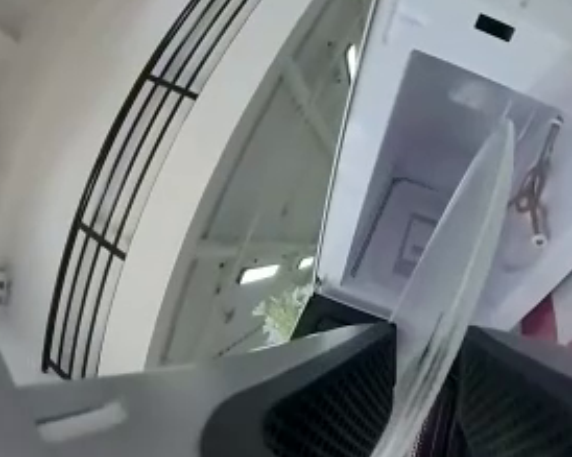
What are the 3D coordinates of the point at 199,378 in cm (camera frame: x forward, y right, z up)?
(8.5, -2.4, -3.8)

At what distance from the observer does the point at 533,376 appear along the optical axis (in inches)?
2.37

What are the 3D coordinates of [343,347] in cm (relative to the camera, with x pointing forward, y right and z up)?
(9.8, 1.6, -3.7)

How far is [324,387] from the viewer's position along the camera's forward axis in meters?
0.08

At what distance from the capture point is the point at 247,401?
0.07 metres

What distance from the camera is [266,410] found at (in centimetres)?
7.0

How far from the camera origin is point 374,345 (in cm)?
10.1

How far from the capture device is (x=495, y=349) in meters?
0.08

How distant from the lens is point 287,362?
0.296ft

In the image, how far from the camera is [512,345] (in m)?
0.08

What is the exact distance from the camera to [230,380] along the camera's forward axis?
0.08 metres
